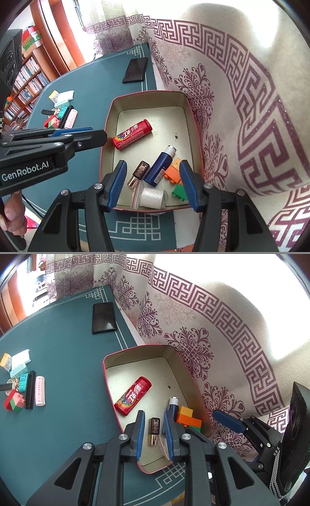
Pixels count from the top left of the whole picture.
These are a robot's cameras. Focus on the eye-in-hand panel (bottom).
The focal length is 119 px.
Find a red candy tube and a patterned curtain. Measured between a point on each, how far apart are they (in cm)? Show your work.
Red candy tube: at (132, 395), depth ≈ 23.6 cm
Patterned curtain: at (193, 331), depth ≈ 21.8 cm
Gap in the image plane ≈ 18.1 cm
Depth gap = 23.6 - 21.8 = 1.8 cm
Total distance = sqrt(gap in the image plane^2 + depth gap^2) = sqrt(18.1^2 + 1.8^2) = 18.2 cm
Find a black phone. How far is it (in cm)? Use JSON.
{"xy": [104, 318], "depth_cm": 31.7}
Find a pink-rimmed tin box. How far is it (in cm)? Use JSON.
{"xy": [108, 362], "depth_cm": 24.4}
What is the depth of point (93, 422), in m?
0.219
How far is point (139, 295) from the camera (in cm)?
28.1
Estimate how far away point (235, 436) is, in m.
0.180
